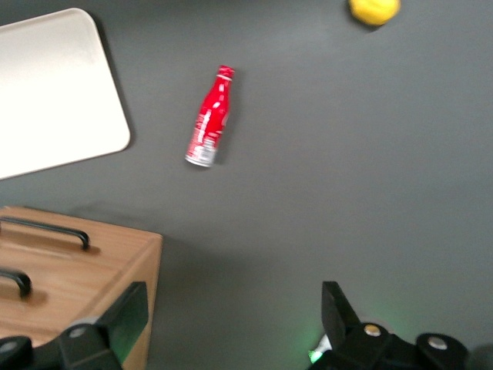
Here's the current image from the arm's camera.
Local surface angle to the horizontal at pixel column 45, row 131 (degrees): 0
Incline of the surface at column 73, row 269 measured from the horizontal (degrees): 90
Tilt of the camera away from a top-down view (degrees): 13
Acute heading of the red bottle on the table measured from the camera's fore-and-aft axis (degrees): 17
